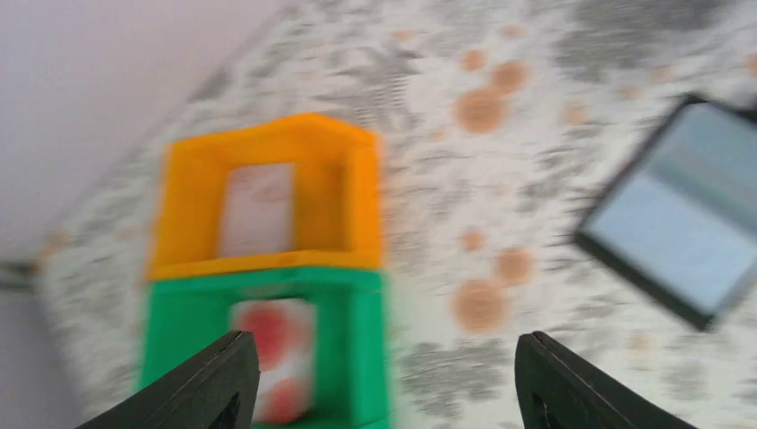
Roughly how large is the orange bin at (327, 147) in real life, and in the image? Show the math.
Actual size: about 17.7 cm
Opposite edges: (163, 199), (377, 190)
Apparent size = sqrt((377 - 163)^2 + (199 - 190)^2) = 214 px
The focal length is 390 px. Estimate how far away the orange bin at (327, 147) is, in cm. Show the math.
Distance from the camera = focal length * actual size / apparent size = 390 * 17.7 / 214 = 32.3 cm
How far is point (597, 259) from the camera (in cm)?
29.0
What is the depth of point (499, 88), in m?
0.352
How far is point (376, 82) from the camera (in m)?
0.390
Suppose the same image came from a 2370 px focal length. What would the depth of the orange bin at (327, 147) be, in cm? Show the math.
Distance from the camera = focal length * actual size / apparent size = 2370 * 17.7 / 214 = 196.0 cm
